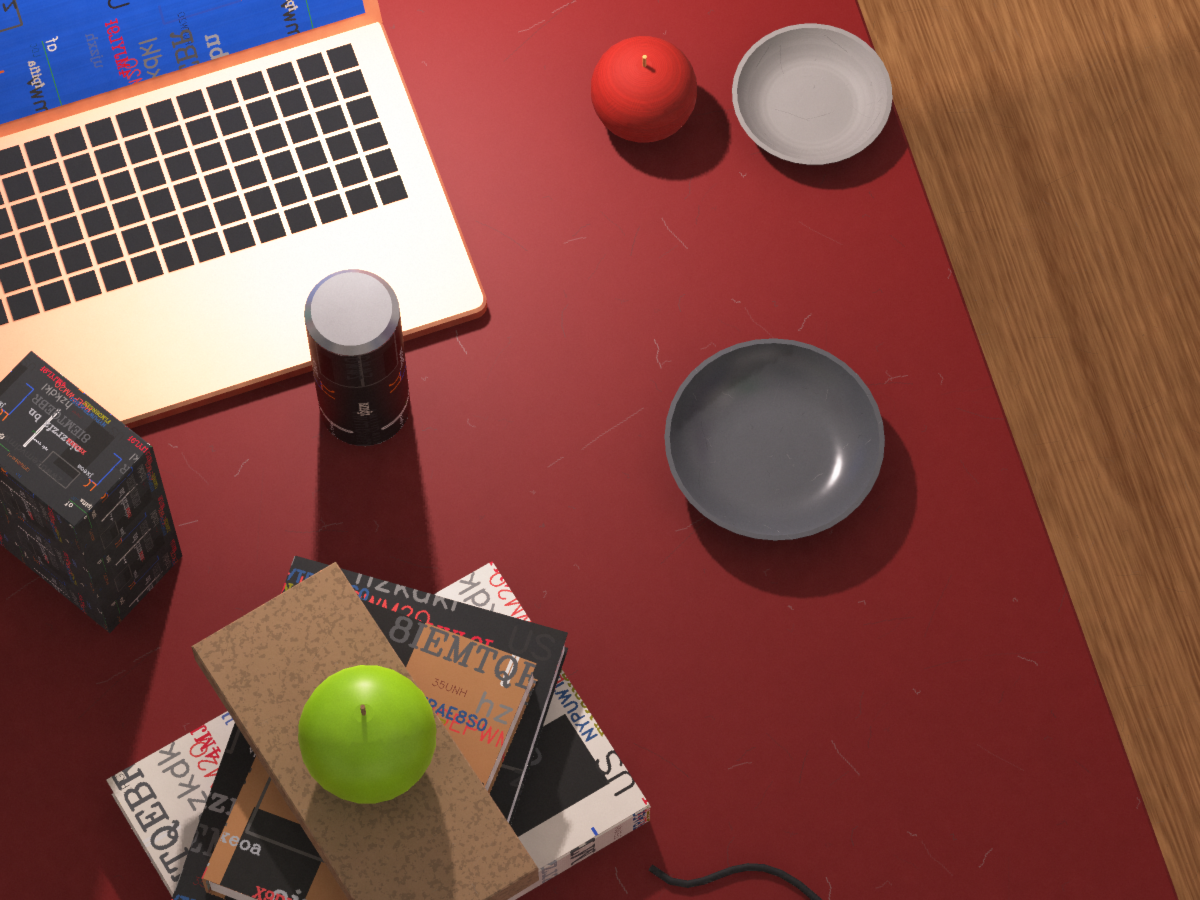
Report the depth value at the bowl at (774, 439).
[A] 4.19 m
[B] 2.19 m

B

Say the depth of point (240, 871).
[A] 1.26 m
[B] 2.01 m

B

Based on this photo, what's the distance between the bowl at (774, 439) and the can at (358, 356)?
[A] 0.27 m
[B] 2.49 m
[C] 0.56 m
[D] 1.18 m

A

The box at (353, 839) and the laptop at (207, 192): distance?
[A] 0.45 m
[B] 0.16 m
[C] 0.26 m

A

